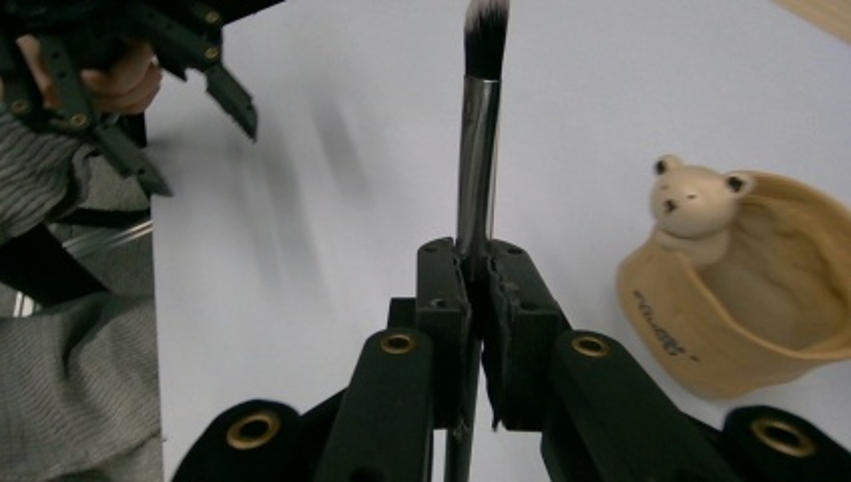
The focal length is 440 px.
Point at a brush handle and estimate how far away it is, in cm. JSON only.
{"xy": [480, 125], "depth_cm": 8.2}
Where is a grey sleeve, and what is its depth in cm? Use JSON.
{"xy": [43, 165], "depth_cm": 29.5}
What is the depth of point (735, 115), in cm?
28.1
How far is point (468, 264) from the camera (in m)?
0.094
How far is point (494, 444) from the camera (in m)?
0.214
